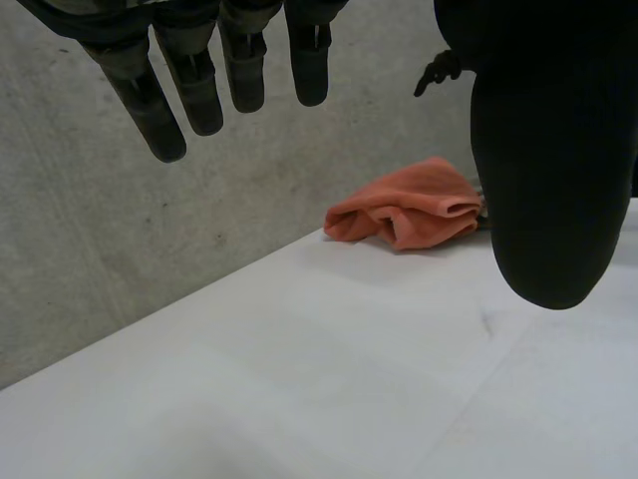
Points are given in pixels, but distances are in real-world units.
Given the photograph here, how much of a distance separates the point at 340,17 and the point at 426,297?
72.9cm

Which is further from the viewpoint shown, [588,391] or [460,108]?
[460,108]

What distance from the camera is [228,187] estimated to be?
755 mm

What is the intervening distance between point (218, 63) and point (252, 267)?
388mm

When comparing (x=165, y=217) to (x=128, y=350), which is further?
(x=165, y=217)

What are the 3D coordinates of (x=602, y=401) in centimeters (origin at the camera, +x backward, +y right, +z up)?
(-28.3, 20.7, -11.6)

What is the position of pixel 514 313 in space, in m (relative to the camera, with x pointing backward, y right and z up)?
(-0.411, 0.206, -0.075)

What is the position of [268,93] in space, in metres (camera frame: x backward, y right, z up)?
(-0.796, -0.105, 0.305)

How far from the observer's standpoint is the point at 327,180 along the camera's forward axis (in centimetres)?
91.9

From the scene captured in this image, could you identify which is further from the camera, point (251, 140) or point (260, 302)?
point (251, 140)

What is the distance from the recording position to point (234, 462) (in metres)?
0.313

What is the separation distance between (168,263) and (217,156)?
21.9 cm

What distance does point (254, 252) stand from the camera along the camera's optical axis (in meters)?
0.805

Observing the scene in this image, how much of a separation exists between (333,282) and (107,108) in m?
0.446

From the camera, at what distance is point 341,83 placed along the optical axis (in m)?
0.923

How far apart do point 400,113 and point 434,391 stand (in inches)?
35.08

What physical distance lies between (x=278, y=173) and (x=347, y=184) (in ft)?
0.670

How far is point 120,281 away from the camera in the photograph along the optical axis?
2.104ft

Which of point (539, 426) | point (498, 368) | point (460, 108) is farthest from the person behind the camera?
point (460, 108)

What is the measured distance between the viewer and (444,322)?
0.426 meters

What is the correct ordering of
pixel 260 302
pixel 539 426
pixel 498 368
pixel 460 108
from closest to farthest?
pixel 539 426, pixel 498 368, pixel 260 302, pixel 460 108

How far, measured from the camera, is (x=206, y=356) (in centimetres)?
48.2

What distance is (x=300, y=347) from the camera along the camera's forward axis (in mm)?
448
